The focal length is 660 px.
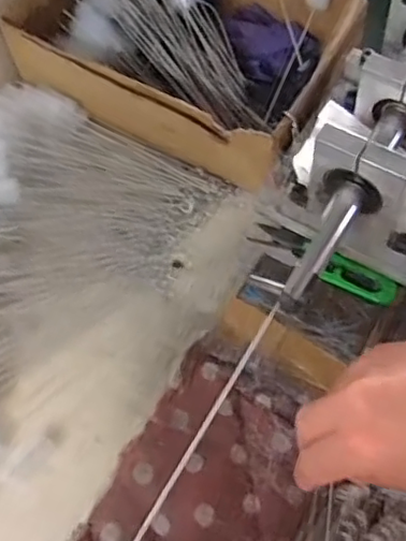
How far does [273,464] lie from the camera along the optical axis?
16.29 inches

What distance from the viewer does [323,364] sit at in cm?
45.5

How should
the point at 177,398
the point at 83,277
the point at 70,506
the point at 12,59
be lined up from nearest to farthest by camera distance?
the point at 177,398 < the point at 70,506 < the point at 83,277 < the point at 12,59

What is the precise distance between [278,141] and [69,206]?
187 mm

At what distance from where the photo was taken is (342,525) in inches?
16.46

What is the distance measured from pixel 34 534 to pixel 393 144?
1.181ft

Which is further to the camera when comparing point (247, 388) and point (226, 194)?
point (226, 194)

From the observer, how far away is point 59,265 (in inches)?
21.13

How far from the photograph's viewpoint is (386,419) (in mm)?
318

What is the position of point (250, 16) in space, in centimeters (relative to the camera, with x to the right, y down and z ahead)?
(4.6, -24.9, 62.3)

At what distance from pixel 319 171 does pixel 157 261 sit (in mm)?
190

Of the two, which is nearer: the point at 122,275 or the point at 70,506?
the point at 70,506

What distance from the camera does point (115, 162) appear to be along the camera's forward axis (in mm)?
575

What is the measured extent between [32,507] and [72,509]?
0.03 meters

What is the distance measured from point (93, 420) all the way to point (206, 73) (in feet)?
1.01

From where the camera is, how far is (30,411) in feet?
1.64

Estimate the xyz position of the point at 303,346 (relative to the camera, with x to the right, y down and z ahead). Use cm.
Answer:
(7.0, 5.3, 46.2)

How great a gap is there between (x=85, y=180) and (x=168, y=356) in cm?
16.7

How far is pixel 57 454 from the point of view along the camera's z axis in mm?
493

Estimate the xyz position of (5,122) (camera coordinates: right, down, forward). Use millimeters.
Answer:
(-168, -127, 563)

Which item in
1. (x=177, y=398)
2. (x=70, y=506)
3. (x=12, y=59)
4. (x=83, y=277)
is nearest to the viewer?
(x=177, y=398)

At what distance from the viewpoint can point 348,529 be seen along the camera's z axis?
41.6 centimetres

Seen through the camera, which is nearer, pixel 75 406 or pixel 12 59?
pixel 75 406
